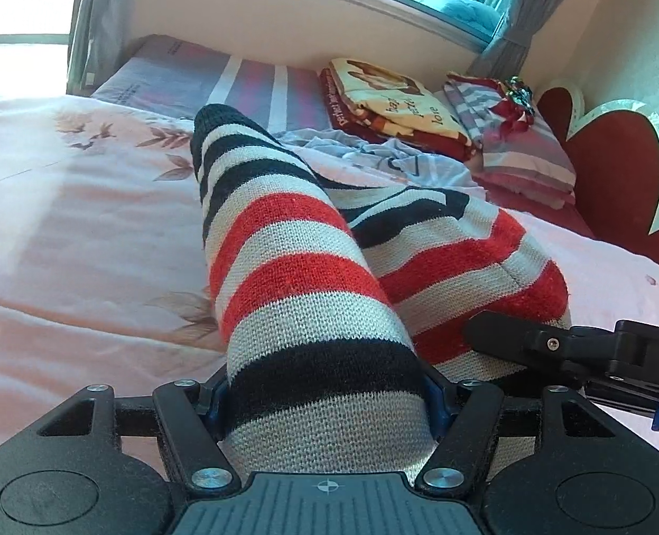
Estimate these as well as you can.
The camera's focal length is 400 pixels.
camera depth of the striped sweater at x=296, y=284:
13.0 centimetres
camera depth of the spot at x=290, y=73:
155.5 centimetres
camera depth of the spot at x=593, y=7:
143.6 centimetres
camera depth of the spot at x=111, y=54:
135.1 centimetres
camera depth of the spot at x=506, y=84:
152.0 centimetres
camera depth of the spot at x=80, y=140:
34.5 centimetres
